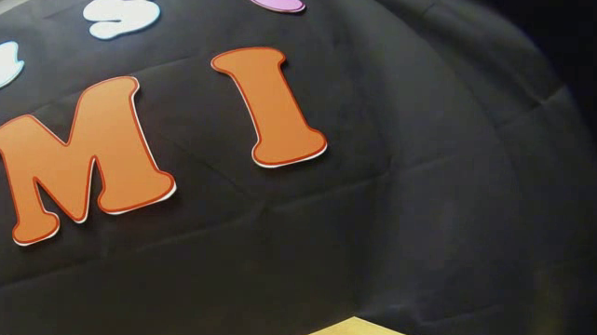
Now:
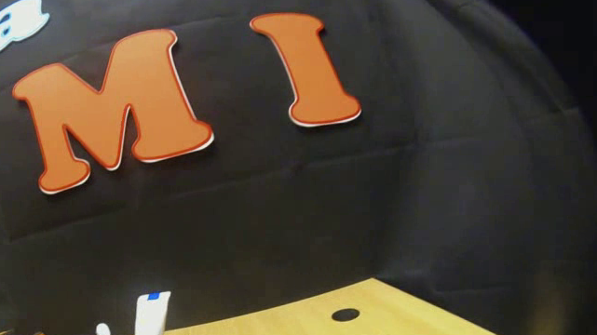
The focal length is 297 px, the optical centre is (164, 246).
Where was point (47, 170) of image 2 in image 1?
[19, 223]
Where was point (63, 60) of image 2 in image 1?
[34, 110]
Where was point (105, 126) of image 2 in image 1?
[72, 178]
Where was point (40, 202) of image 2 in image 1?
[15, 253]
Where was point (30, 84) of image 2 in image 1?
[3, 135]
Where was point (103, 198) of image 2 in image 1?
[73, 250]
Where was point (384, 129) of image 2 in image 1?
[354, 161]
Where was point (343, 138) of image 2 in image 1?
[310, 175]
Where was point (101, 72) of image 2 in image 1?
[68, 123]
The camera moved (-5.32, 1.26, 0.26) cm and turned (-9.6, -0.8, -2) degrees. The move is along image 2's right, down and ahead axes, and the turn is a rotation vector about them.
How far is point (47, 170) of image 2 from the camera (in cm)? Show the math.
In image 1: (19, 223)
Lens distortion: too large to triangulate
Estimated depth ~ 56.6 cm
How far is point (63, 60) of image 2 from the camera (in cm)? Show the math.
In image 1: (34, 110)
Lens distortion: too large to triangulate
Estimated depth ~ 49.3 cm
